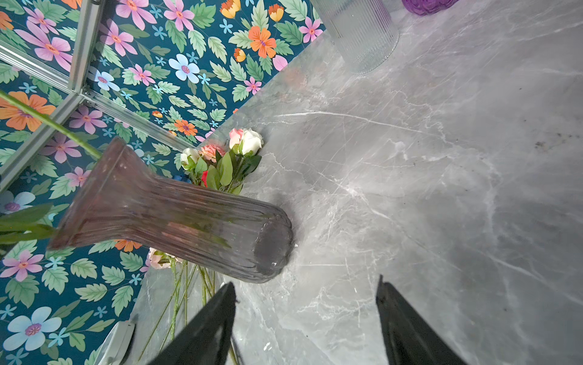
(1) is the vase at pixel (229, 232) left of your jaws? Return a boolean.
Solution: True
(2) In the photo, compared with the white rosebud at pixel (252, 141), is the vase down or up?
Solution: Down.
(3) Looking at the vase, would the white rosebud have to come closer to the camera or go farther from it to end up there?
Solution: Closer.
(4) Are the gripper's fingertips right or left of the white rosebud from this viewpoint?
Solution: Right.
